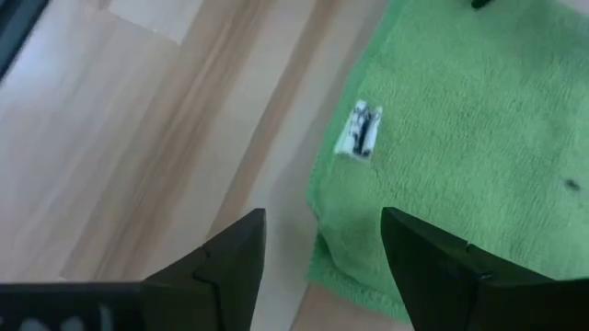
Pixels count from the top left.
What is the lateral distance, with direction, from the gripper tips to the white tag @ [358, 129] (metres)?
0.015 m right.

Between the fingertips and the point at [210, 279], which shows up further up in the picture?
The fingertips.

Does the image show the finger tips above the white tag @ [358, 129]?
No.

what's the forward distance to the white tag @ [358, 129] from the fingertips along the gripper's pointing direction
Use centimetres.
Approximately 2.4 cm.

